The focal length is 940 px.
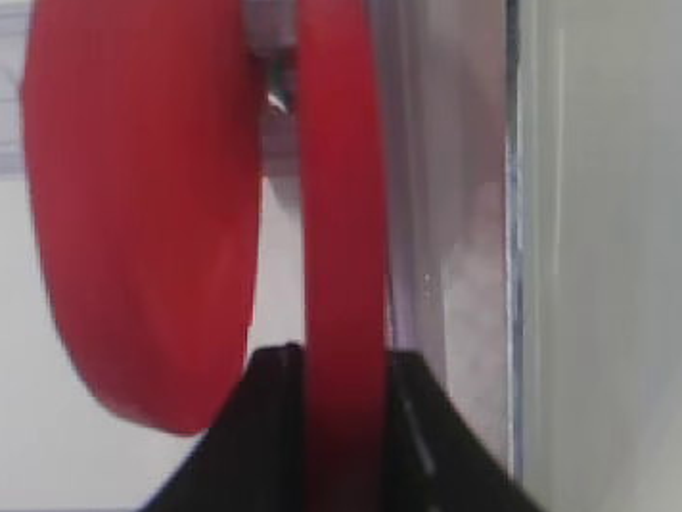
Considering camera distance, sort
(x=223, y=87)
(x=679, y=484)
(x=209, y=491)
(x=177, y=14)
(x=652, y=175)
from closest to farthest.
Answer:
(x=209, y=491) < (x=177, y=14) < (x=223, y=87) < (x=652, y=175) < (x=679, y=484)

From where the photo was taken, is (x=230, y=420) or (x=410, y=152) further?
(x=410, y=152)

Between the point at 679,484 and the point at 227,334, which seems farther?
the point at 679,484

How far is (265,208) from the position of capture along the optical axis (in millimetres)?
195

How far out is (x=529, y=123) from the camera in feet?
0.580

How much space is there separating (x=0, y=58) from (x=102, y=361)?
9.6 cm

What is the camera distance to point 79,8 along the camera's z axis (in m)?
0.101

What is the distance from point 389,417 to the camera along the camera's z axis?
10.0cm

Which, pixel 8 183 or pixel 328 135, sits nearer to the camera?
pixel 328 135

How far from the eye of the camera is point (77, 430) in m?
0.228

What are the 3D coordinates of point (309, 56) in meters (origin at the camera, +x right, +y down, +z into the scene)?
(-0.004, -0.023, 0.108)

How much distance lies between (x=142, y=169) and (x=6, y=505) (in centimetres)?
16.2

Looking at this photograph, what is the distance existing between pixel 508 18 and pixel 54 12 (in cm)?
9.3

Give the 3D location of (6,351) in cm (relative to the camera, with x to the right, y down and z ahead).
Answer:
(-7.7, 2.2, 21.9)

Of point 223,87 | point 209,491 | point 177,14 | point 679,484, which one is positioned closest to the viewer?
point 209,491

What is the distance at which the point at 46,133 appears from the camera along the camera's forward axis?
99 mm

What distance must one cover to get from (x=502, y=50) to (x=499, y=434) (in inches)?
3.49

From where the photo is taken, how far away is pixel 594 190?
183 millimetres

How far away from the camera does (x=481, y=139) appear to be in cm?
17.9

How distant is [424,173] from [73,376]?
3.79 inches

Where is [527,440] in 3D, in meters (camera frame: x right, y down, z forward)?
(0.041, 0.040, 0.214)

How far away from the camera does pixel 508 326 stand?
20.0 cm

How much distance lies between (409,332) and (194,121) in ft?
0.291
